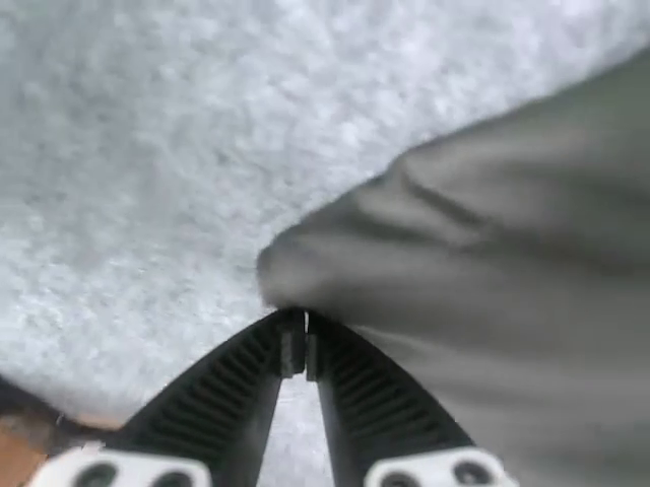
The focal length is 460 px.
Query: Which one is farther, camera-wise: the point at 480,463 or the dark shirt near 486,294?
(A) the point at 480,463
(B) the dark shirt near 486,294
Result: (B)
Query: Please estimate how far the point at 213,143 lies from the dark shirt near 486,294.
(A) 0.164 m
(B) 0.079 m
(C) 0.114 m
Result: (B)
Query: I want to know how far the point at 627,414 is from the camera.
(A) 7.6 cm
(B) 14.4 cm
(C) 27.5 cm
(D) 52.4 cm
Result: (B)
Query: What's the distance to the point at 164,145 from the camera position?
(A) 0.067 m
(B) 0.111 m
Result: (B)
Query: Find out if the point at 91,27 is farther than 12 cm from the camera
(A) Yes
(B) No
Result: (B)
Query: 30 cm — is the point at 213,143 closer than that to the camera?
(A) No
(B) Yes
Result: (B)
